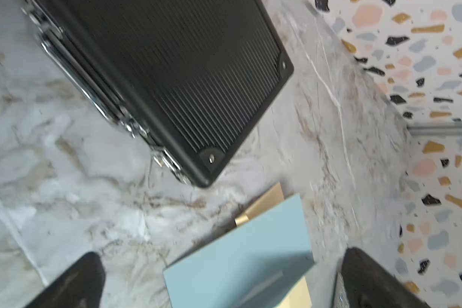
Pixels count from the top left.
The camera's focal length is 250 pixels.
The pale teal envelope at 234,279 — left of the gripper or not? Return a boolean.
False
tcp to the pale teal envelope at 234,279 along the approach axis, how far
0.155 metres
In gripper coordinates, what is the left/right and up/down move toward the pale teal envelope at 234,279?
Right: 0.014 metres, down: 0.253 metres
